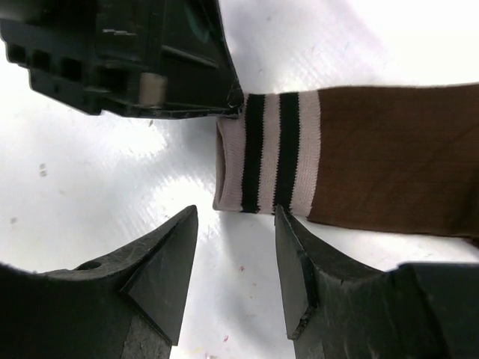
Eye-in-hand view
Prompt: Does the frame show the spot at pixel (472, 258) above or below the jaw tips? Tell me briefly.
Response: In the frame, the spot at pixel (472, 258) is below the jaw tips.

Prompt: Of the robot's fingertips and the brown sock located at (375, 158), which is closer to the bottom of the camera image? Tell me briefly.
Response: The robot's fingertips are nearer the bottom of the camera image than the brown sock located at (375, 158).

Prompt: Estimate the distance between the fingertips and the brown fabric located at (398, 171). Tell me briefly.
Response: Around 9.3 centimetres, I'd say.

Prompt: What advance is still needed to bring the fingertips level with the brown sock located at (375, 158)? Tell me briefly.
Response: Close to 3.2 centimetres.

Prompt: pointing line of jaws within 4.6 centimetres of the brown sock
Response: Nope.

